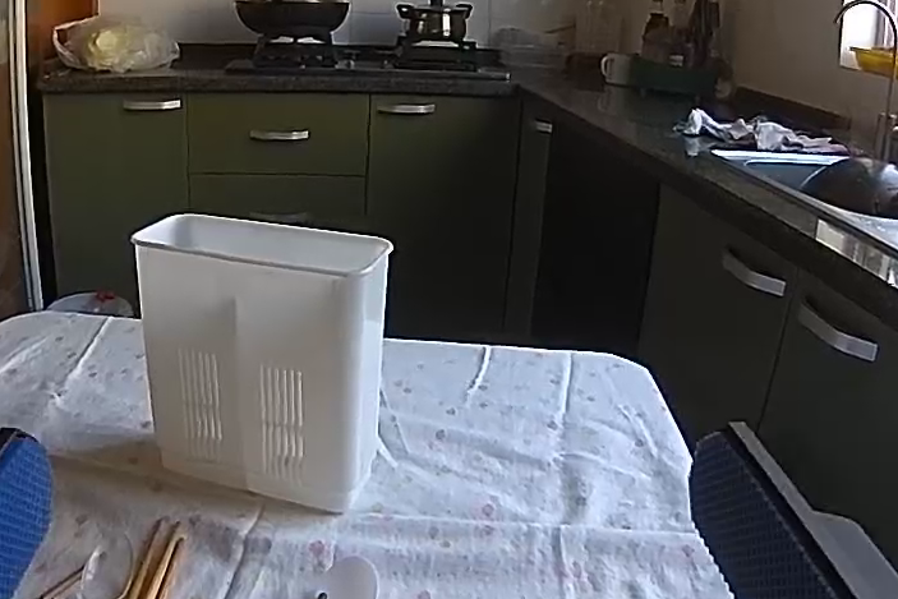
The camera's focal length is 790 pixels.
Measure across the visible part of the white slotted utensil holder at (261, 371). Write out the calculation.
Real size: about 16.6 cm
Edges: (244, 490), (262, 221)
Size in the image = sqrt((262 - 244)^2 + (490 - 221)^2) = 270 px
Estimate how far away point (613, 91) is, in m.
1.983
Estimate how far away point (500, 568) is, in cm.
39.8
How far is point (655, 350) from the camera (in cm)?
116.0
